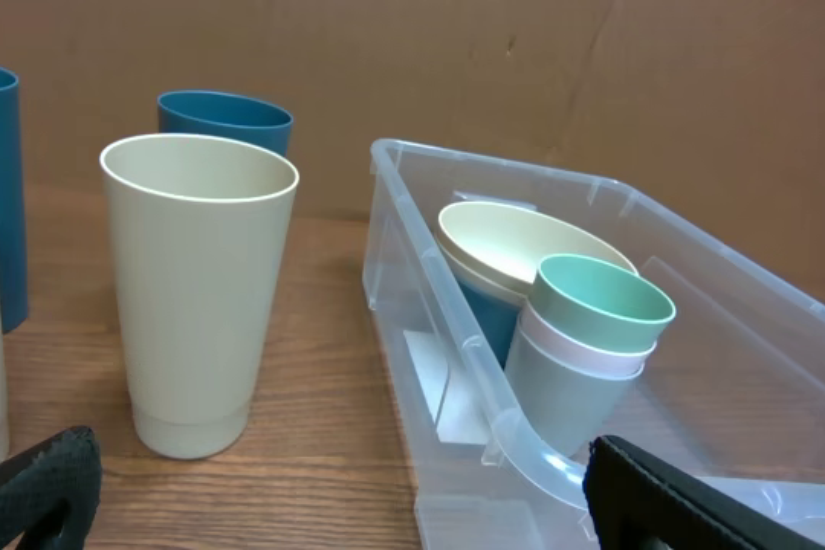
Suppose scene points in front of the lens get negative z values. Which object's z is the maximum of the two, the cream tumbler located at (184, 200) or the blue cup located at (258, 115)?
the cream tumbler
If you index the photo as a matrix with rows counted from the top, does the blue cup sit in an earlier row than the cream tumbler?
yes
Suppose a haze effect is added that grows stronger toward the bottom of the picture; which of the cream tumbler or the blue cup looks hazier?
the cream tumbler
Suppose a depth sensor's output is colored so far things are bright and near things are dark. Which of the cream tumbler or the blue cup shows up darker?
the cream tumbler
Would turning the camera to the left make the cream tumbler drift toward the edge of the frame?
no
